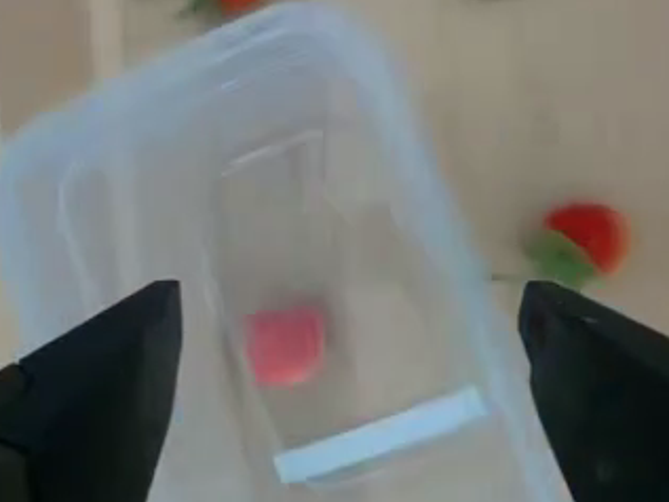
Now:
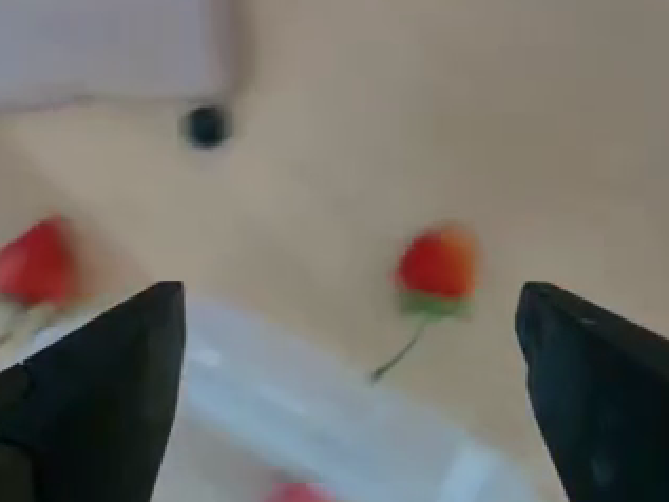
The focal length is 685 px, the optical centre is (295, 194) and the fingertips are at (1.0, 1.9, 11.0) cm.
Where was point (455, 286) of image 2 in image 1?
[601, 258]
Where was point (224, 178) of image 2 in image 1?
[468, 23]
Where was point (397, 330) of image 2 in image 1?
[517, 261]
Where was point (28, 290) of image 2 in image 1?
out of view
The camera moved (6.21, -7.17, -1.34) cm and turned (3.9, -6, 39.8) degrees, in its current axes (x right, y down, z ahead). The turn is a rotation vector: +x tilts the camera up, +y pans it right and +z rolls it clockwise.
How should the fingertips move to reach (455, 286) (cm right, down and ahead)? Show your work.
In image 1: (601, 258)
Lens distortion: small
Without the rotation = (601, 258) rotated by (-3.9, 6, -39.8) degrees = (669, 59)
Disparity in y = 59 − 286 = -227 px
Pixels from centre = 59 − 194 = -135 px
Depth = (focal length × move down − pixels from centre × move ahead) / disparity = (685 × (-7.17) − (-135) × (-1.34)) / (-227) = (-4911.45 − 180.9) / (-227) = -5092.35 / (-227) = 22.4 cm
Right of the camera = (x − centre x) × depth / focal length = (455 − 295) × 22.4 / 685 = 5.2 cm
Down from the camera = (y − centre y) × depth / focal length = (286 − 194) × 22.4 / 685 = 3.0 cm
From the fingertips = (right, down, depth) − fingertips = (5.2, 3.0, 22.4) − (1.0, 1.9, 11.0) = (4.2, 1.1, 11.4) cm
Between the fingers? no
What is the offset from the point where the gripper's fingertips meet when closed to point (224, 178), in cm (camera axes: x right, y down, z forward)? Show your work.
In image 1: (468, 23)
Lens distortion: small
Without the rotation = (468, 23) rotated by (-3.9, 6, -39.8) degrees = (400, -30)
Disparity in y = -30 − 178 = -208 px
Pixels from centre = -30 − 194 = -224 px
Depth = (focal length × move down − pixels from centre × move ahead) / disparity = (685 × (-7.17) − (-224) × (-1.34)) / (-208) = (-4911.45 − 300.16) / (-208) = -5211.61 / (-208) = 25.1 cm
Right of the camera = (x − centre x) × depth / focal length = (224 − 295) × 25.1 / 685 = -2.6 cm
Down from the camera = (y − centre y) × depth / focal length = (178 − 194) × 25.1 / 685 = -0.6 cm
From the fingertips = (right, down, depth) − fingertips = (-2.6, -0.6, 25.1) − (1.0, 1.9, 11.0) = (-3.6, -2.5, 14.1) cm
Between the fingers? no
